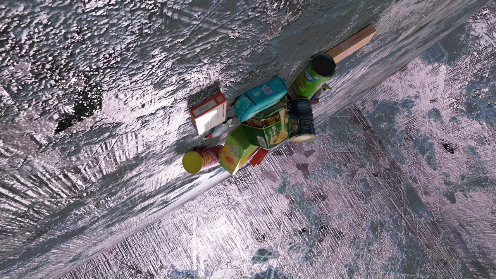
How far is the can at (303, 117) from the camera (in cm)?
100.5
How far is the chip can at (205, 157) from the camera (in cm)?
118.0
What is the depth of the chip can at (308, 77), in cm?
100.3
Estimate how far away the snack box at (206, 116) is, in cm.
79.3
